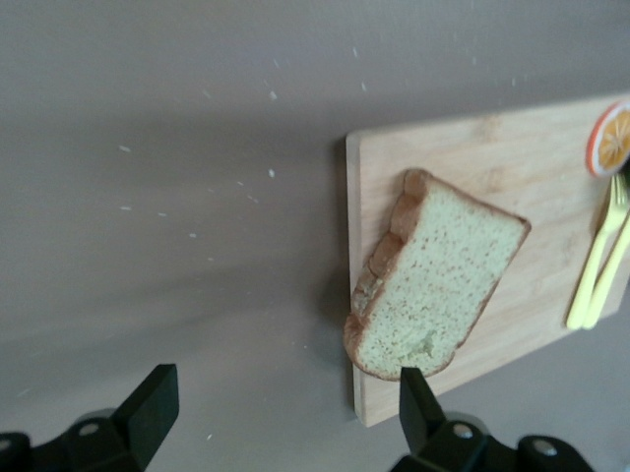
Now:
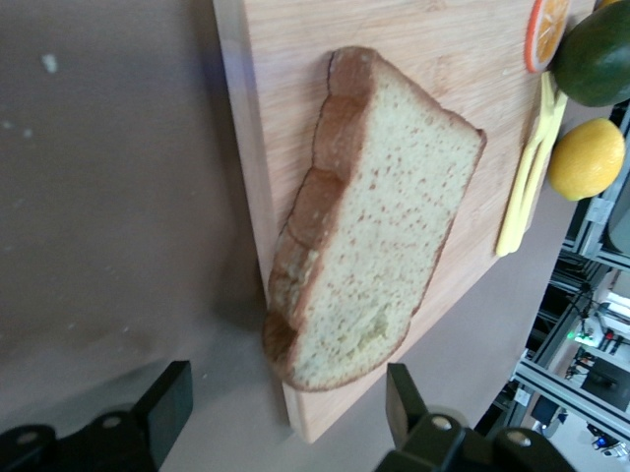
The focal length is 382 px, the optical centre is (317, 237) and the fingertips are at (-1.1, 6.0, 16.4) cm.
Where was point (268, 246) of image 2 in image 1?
[355, 273]
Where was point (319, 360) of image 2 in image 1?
[376, 352]
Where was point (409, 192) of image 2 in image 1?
[453, 255]
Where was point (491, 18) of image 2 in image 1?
[544, 142]
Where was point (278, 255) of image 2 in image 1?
[360, 279]
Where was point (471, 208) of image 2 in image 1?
[530, 278]
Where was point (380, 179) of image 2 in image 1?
[429, 244]
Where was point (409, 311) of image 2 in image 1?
[454, 343]
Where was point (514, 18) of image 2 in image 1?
[569, 140]
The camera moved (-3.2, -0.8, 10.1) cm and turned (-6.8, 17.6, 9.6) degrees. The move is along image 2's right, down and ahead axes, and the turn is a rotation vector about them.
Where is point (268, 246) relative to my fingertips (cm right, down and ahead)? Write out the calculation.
In image 1: (355, 273)
Lens distortion: small
With the camera's turn undone = (355, 273) rotated by (6.8, -17.6, -9.6) degrees = (239, 231)
Disparity in x = 239 − 268 = -29 px
Pixels from centre = 239 − 317 = -78 px
Depth = (focal length × move right − pixels from centre × move ahead) / disparity = (382 × (-3.2) − (-78) × 10.1) / (-29) = (-1222.4 − (-787.8)) / (-29) = -434.6 / (-29) = 15.0 cm
Right of the camera = (x − centre x) × depth / focal length = (268 − 317) × 15.0 / 382 = -1.9 cm
Down from the camera = (y − centre y) × depth / focal length = (246 − 237) × 15.0 / 382 = 0.4 cm
From the fingertips = (right, down, depth) − fingertips = (-1.9, 0.4, 15.0) − (-1.1, 6.0, 16.4) = (-0.8, -5.6, -1.4) cm
Would the fingertips close on that exact spot? no
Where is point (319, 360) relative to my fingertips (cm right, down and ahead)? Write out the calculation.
In image 1: (376, 352)
Lens distortion: small
With the camera's turn undone = (376, 352) rotated by (6.8, -17.6, -9.6) degrees = (272, 302)
Disparity in y = 302 − 360 = -58 px
Pixels from centre = 302 − 237 = 65 px
Depth = (focal length × move down − pixels from centre × move ahead) / disparity = (382 × (-0.8) − 65 × 10.1) / (-58) = (-305.6 − 656.5) / (-58) = -962.1 / (-58) = 16.6 cm
Right of the camera = (x − centre x) × depth / focal length = (319 − 317) × 16.6 / 382 = 0.1 cm
Down from the camera = (y − centre y) × depth / focal length = (360 − 237) × 16.6 / 382 = 5.3 cm
From the fingertips = (right, down, depth) − fingertips = (0.1, 5.3, 16.6) − (-1.1, 6.0, 16.4) = (1.2, -0.7, 0.2) cm
Would the fingertips close on that exact spot? yes
